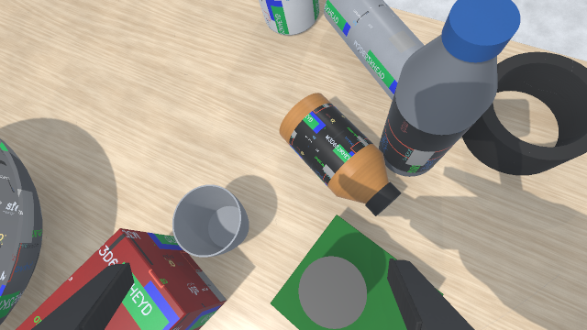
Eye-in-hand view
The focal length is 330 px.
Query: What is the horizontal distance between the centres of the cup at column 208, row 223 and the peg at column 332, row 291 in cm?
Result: 11.5
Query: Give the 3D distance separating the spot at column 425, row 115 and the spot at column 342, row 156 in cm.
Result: 8.8
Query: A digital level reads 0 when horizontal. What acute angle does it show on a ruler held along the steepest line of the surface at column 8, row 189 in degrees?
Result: 42
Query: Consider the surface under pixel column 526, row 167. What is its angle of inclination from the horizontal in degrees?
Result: 90
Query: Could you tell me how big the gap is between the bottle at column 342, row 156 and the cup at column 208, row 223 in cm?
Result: 6.9
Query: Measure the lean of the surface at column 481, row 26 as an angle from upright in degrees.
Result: 90
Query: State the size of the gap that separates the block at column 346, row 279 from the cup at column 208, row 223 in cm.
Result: 5.2
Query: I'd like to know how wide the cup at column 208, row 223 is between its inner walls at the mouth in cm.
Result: 5.7
